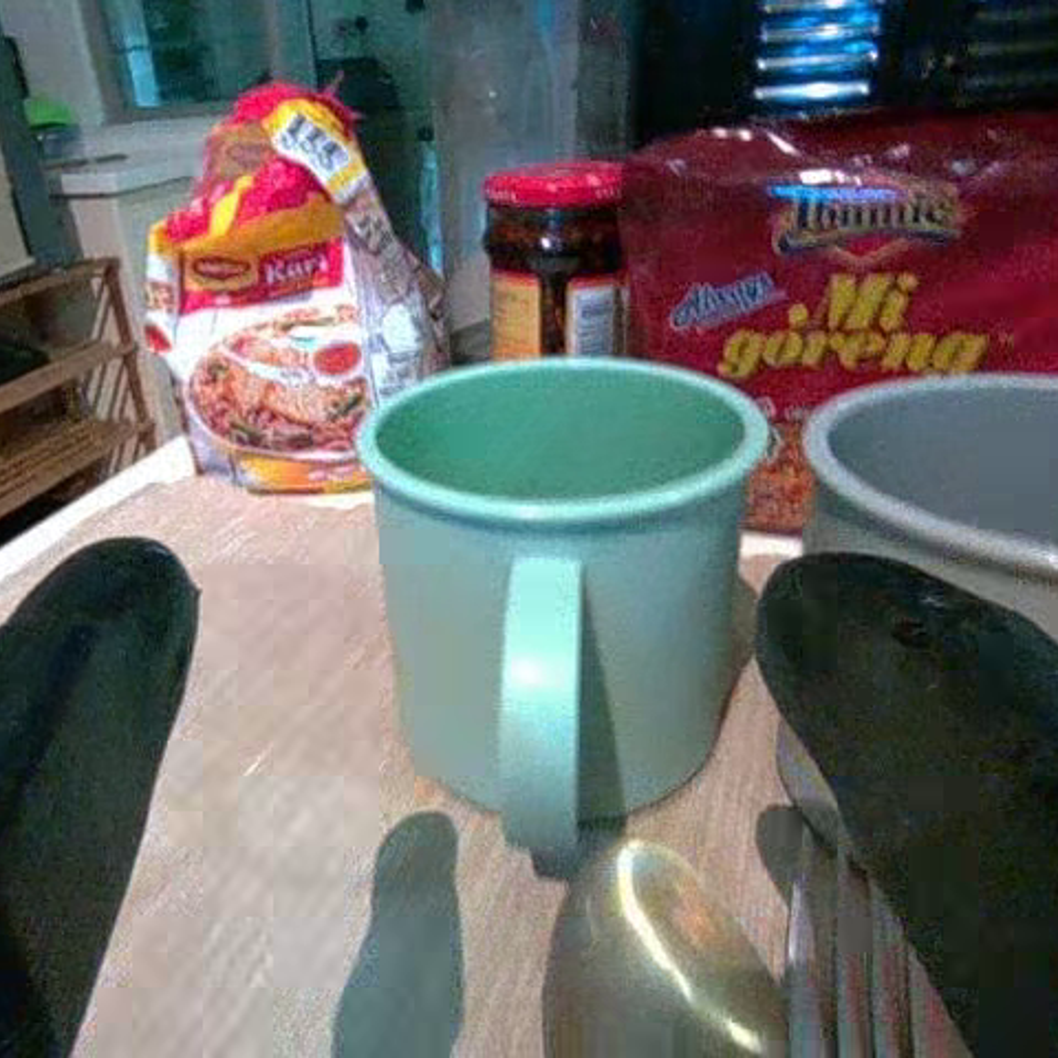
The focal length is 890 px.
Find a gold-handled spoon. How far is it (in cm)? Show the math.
Location: (657, 975)
Edges: (552, 948), (752, 948)
Size in pixels = 752 − 552 = 200 px
True size ≈ 3.4 cm
Depth = focal length × true size / size in pixels = 890 × 3.4 / 200 = 15.1 cm
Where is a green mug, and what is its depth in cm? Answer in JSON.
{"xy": [613, 638], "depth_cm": 16.0}
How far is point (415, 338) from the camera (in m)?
0.33
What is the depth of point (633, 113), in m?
0.37
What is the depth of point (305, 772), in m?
0.21
